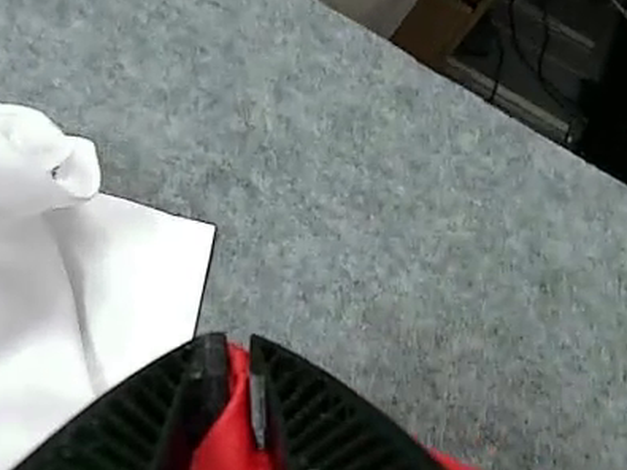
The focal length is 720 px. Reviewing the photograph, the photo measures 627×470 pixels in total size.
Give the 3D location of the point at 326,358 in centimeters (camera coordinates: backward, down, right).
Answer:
(-26.5, 4.5, 0.5)

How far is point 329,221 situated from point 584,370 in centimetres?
11.5

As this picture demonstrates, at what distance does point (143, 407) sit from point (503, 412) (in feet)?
0.638

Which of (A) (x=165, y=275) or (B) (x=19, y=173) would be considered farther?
(A) (x=165, y=275)

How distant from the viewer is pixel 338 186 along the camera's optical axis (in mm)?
295

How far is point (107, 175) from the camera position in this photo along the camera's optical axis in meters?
0.270

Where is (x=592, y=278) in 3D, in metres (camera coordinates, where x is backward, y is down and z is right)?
(-0.308, 0.018, 0.115)

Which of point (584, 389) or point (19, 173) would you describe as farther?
point (584, 389)

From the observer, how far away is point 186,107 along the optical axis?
0.953 ft

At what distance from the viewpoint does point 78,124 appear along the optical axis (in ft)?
0.902

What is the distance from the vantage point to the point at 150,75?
292 millimetres

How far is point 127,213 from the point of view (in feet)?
0.854

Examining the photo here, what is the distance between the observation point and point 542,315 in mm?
296

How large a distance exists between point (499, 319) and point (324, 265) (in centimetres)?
7.3

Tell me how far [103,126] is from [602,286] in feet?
0.698

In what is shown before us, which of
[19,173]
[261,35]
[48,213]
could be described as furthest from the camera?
[261,35]

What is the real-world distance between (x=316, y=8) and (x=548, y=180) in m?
0.127

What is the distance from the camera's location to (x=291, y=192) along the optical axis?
28.8 centimetres

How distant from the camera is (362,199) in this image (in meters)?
0.295

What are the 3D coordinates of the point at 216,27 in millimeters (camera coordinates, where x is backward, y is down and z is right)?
(-309, -89, -42)

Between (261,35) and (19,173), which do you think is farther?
(261,35)

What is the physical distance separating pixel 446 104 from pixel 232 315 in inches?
5.47

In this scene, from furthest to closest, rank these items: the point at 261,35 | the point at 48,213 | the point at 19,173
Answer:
the point at 261,35
the point at 48,213
the point at 19,173
